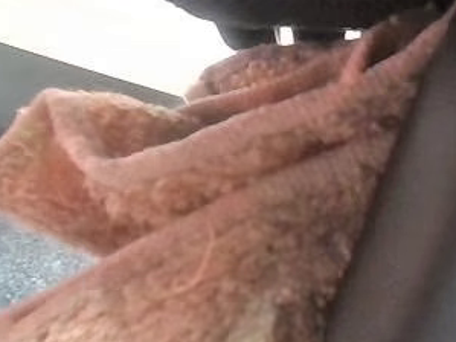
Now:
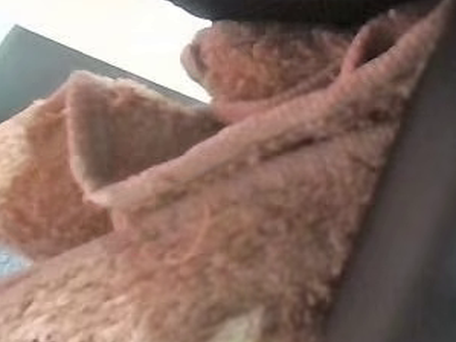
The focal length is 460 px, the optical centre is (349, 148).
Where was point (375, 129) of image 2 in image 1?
moved
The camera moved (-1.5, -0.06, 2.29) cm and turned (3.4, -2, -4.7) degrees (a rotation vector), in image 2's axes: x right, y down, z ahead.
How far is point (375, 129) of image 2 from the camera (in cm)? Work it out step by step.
Match in image 1: it moved, so can't triangulate
Depth ≈ 7.4 cm
